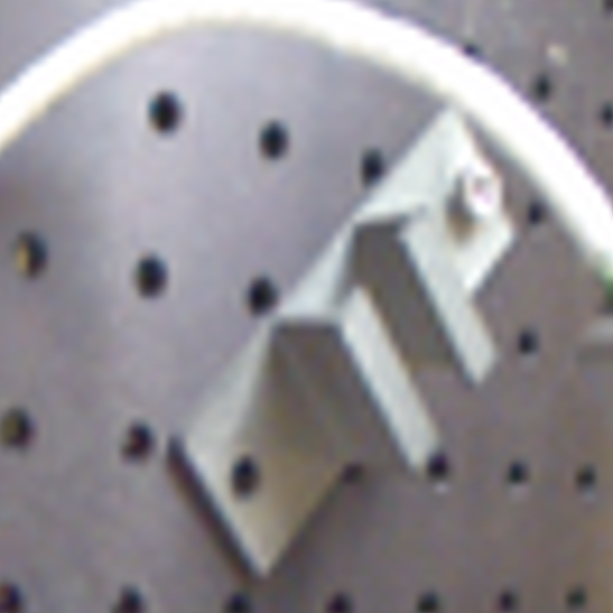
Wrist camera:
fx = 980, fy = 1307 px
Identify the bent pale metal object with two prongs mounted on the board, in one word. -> Bracket
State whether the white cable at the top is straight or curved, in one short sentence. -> The white cable is curved.
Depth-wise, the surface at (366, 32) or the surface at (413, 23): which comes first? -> I'd say the surface at (366, 32).
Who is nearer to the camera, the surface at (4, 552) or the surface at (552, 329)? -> The surface at (4, 552) is in front.
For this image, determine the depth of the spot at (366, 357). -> 17.9 centimeters.
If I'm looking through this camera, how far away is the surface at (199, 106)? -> Roughly 19.3 centimeters.
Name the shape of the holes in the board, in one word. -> Round
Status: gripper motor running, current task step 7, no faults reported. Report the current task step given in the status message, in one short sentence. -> The current task step is 7.
